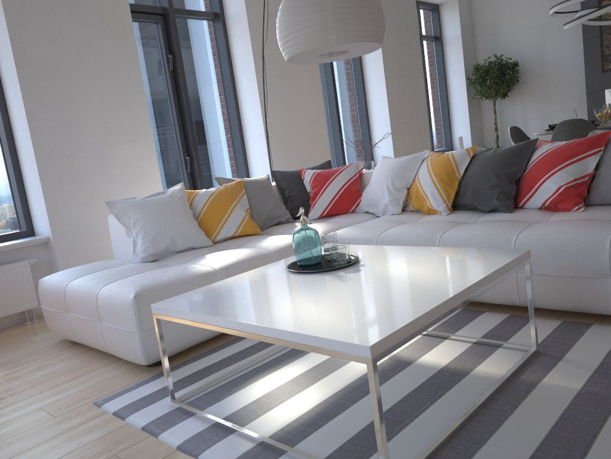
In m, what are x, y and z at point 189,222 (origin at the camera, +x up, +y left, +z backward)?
(0.04, 0.75, -3.42)

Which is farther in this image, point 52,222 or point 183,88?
point 183,88

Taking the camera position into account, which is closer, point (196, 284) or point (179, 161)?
point (196, 284)

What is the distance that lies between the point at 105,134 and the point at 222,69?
72.3 inches

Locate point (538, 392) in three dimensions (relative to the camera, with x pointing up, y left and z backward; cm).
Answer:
(-57, -82, -186)

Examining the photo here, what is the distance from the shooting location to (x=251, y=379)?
7.62 feet

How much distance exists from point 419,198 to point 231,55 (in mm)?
3035

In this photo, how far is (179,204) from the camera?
3.46 metres

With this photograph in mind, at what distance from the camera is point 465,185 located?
133 inches

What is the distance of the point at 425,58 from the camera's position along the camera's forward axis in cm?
867

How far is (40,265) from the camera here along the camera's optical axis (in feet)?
13.3

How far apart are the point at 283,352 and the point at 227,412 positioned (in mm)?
571

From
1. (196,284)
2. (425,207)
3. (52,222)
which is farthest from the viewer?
(52,222)

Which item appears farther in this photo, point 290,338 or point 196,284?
point 196,284

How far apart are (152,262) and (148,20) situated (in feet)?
9.47

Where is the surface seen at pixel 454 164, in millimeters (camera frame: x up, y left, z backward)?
(426, -975, -3451)

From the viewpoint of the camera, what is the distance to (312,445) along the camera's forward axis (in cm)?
173

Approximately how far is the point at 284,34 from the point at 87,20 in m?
2.21

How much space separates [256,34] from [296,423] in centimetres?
447

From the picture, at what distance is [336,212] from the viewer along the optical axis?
4.07 m

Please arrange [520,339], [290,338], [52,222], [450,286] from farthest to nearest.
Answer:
1. [52,222]
2. [520,339]
3. [450,286]
4. [290,338]

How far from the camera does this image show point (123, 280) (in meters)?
2.80

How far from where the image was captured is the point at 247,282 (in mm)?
2248
